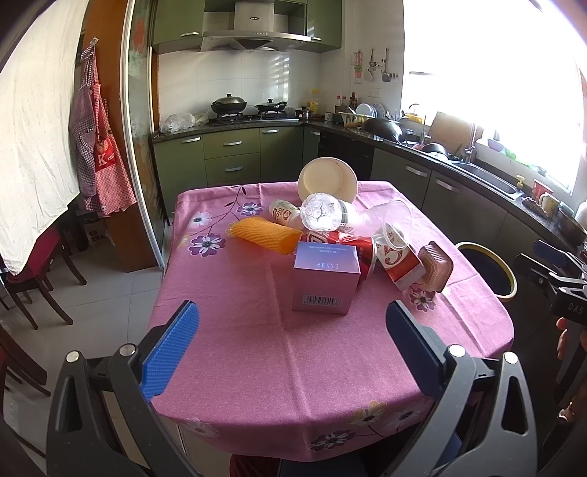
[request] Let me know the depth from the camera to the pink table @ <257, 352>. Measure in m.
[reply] around 0.237 metres
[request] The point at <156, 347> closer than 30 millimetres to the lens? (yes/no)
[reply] no
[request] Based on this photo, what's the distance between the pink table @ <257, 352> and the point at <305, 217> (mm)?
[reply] around 201 millimetres
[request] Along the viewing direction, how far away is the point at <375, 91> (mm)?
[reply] around 1535 millimetres
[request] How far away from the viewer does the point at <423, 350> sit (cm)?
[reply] around 6.9 centimetres
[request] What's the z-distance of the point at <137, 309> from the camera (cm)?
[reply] around 105.1 centimetres
